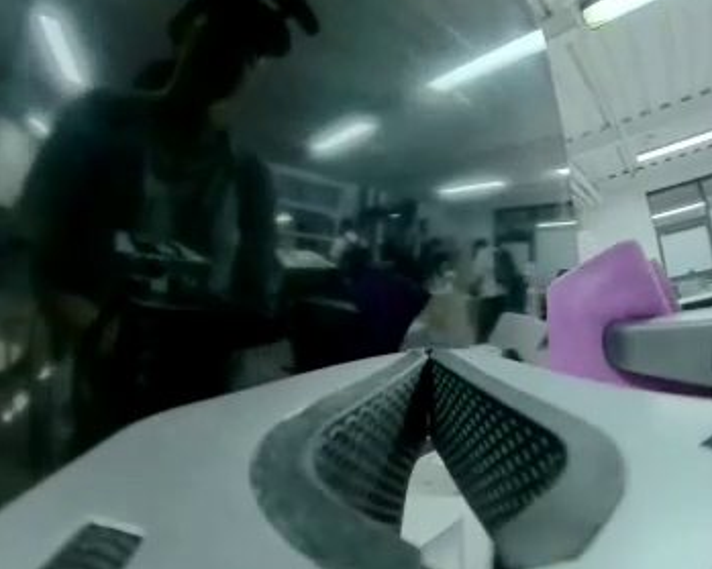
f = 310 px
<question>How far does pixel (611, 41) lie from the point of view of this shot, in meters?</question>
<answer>Approximately 1.255 m.</answer>
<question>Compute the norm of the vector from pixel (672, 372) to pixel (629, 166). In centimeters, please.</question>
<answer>Approximately 480.4 cm.</answer>
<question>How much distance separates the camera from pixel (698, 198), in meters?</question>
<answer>Approximately 2.493 m.</answer>
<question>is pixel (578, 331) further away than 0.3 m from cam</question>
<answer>No.</answer>
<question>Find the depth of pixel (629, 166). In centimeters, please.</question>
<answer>Approximately 295.4 cm.</answer>
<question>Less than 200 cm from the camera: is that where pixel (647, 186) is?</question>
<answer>No.</answer>
